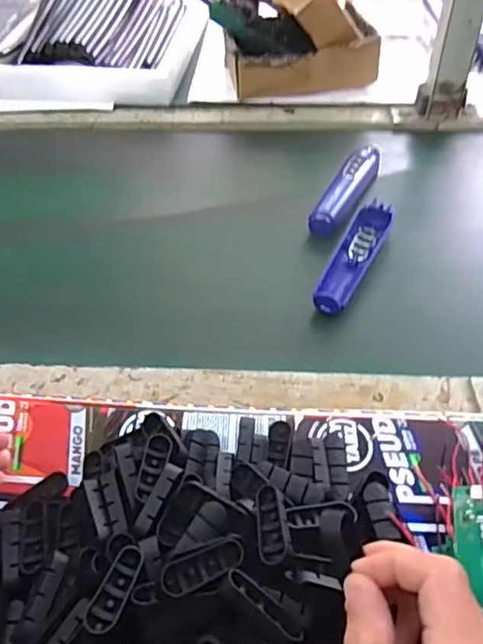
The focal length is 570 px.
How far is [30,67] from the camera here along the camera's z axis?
2.625 feet

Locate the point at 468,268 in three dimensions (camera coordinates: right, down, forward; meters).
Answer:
(0.292, -0.071, 0.739)

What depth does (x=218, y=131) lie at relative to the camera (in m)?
0.76

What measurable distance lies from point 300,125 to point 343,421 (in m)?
0.47

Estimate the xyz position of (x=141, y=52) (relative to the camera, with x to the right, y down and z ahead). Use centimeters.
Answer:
(-15.4, -41.6, 83.8)

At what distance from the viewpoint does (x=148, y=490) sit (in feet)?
1.21

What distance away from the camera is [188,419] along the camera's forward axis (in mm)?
446

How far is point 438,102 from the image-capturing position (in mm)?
719

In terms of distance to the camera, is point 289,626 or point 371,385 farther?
point 371,385

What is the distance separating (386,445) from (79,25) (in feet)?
2.62

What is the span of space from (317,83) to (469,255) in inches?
12.07

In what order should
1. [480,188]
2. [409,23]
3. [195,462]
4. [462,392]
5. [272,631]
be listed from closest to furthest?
[272,631], [195,462], [462,392], [480,188], [409,23]

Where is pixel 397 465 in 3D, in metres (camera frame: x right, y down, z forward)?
(0.111, 0.101, 0.422)

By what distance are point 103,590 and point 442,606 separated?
0.17 metres

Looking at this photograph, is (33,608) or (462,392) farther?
(462,392)

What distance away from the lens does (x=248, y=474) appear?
38.9cm

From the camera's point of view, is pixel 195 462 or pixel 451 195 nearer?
pixel 195 462

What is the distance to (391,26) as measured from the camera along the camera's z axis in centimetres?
98.4

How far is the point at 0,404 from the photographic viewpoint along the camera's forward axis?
44.5 centimetres

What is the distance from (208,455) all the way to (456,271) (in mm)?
476

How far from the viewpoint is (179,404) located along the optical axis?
0.46 meters

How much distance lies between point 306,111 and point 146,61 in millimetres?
260

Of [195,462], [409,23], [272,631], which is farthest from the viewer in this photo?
[409,23]
